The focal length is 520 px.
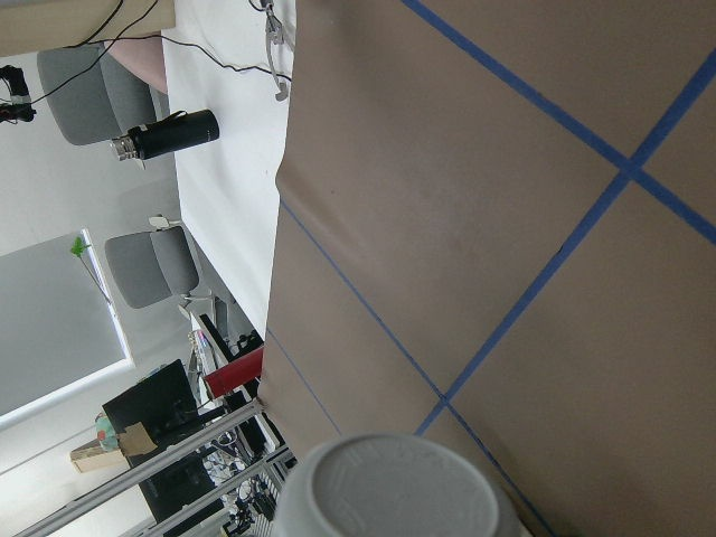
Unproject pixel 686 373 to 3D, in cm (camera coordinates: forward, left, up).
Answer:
(38.2, -24.2, -7.9)

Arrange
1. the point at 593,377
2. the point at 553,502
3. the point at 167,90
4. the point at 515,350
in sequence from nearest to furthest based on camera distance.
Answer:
the point at 593,377
the point at 515,350
the point at 553,502
the point at 167,90

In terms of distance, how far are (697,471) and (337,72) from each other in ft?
1.66

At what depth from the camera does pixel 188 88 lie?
4.068 ft

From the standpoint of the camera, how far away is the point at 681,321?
0.37 meters

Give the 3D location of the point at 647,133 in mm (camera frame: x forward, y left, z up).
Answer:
(337, -188, 87)

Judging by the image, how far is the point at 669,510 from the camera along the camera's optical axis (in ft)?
1.46

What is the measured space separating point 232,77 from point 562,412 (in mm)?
868

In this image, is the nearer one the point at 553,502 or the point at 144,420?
the point at 553,502

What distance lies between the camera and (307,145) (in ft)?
2.26

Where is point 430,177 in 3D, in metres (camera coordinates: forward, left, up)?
(0.521, -0.071, 0.090)

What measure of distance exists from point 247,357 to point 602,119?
1163mm

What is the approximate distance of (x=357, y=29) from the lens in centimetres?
52.1

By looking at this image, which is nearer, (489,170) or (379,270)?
(489,170)

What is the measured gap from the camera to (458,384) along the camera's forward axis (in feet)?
2.06

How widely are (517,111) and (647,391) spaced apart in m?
0.25

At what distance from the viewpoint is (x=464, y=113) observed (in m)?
0.45

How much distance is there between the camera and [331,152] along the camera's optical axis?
2.132 ft

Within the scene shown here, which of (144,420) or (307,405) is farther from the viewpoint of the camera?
(144,420)

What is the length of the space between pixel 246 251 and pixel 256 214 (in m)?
0.18

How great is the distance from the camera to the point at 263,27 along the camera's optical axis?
86.9cm

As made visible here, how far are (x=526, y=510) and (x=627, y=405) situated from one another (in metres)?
0.25

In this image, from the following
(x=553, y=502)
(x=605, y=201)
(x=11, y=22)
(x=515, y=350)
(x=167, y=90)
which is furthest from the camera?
(x=167, y=90)
